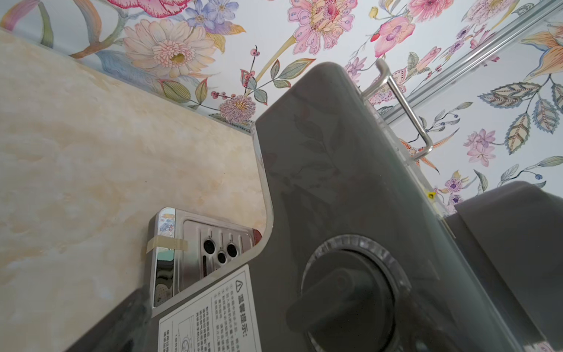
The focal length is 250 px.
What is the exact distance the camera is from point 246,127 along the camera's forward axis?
63.0 centimetres

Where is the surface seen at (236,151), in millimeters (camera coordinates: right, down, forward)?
(-96, -50, 525)

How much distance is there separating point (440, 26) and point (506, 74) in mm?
263

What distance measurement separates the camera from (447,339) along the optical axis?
0.08 m

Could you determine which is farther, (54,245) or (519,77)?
(519,77)

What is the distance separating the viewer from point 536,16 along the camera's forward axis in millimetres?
643

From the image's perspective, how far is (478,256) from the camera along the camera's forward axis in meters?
0.13

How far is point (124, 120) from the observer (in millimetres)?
344

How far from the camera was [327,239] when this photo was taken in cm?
13.7

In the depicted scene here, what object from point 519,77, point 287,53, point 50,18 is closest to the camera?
point 50,18

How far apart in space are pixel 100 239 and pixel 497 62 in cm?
96.8

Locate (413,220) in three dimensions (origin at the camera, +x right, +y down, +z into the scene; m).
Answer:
(0.059, 0.018, 0.116)

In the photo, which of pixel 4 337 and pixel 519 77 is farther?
pixel 519 77

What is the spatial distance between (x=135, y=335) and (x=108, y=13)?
0.40 metres

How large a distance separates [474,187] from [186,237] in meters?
0.75

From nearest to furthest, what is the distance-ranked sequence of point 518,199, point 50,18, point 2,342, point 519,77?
point 518,199 → point 2,342 → point 50,18 → point 519,77

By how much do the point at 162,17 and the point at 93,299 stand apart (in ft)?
1.13

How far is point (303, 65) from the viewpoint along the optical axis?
52.6 cm

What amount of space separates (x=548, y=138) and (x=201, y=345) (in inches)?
33.66

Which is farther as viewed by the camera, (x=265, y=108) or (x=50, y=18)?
(x=265, y=108)

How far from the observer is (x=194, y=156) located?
1.366ft

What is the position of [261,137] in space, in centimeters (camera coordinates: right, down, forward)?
(-1.7, -2.9, 19.7)

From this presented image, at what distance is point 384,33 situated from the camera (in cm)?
53.5
